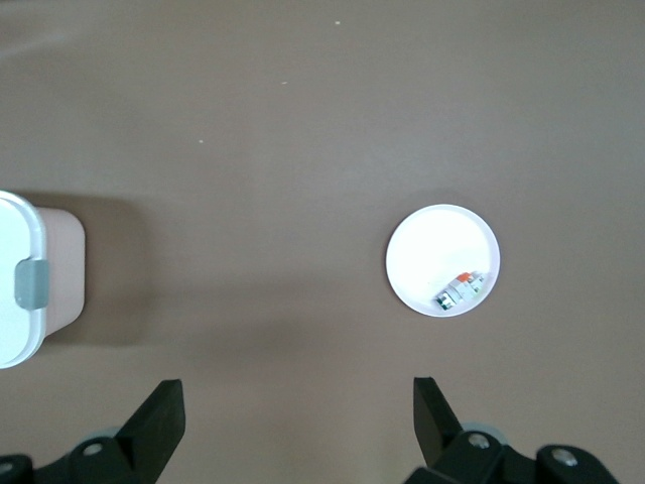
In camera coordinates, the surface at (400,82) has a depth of 63.4 cm.
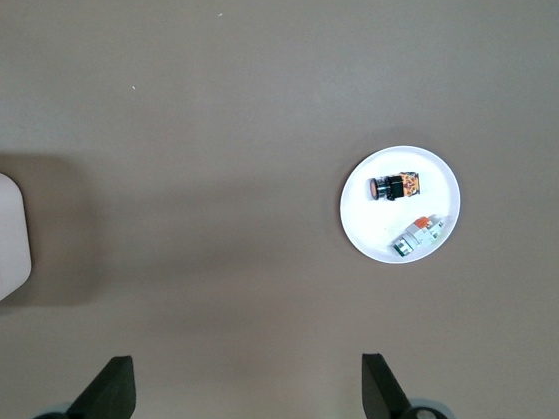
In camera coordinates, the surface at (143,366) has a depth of 67.3 cm.
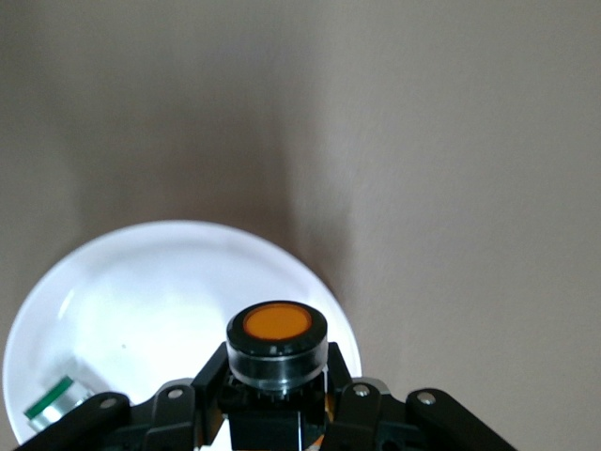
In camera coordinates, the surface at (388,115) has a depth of 18.9 cm.
